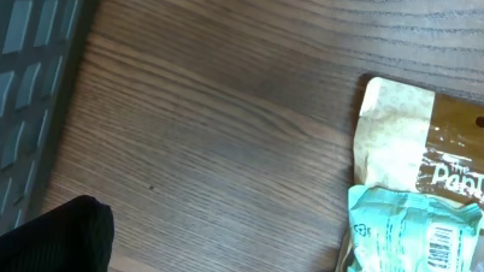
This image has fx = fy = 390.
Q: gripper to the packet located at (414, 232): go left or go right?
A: right
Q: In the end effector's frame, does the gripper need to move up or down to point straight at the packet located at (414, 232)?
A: down
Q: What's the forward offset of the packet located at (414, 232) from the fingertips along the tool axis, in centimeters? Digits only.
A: 10.1
